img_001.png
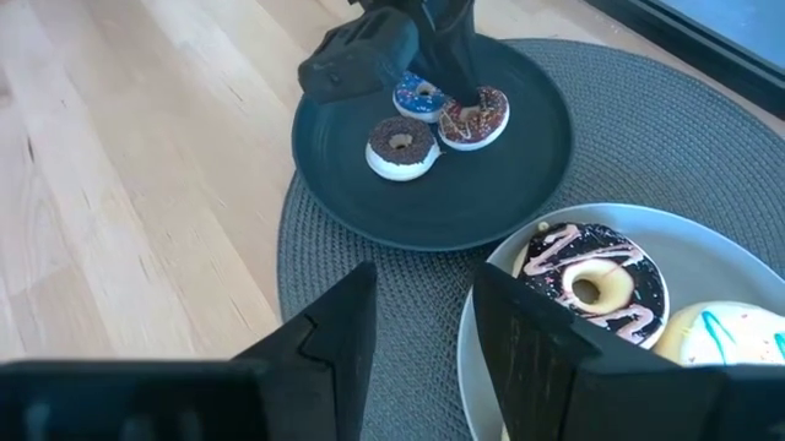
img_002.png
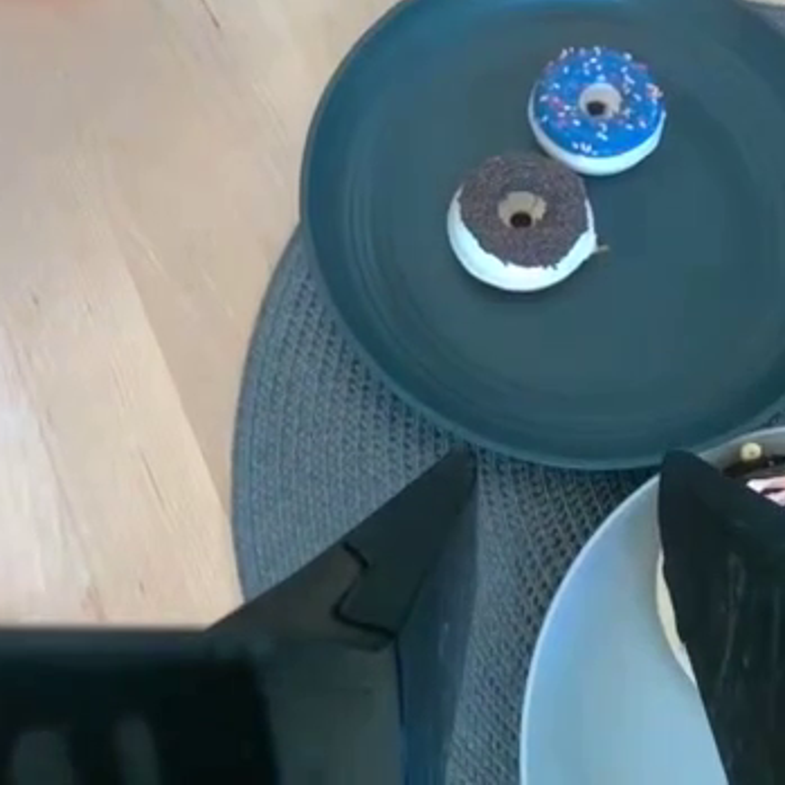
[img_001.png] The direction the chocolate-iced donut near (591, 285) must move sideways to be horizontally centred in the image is left.
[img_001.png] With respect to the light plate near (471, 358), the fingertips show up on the left side of the frame.
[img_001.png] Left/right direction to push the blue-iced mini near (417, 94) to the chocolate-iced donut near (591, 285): right.
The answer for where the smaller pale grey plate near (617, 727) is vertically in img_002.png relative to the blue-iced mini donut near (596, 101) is down.
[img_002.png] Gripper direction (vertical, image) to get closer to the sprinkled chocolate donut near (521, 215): up.
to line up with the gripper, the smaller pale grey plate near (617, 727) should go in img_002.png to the left.
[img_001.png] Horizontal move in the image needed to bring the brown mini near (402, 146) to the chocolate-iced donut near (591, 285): right.
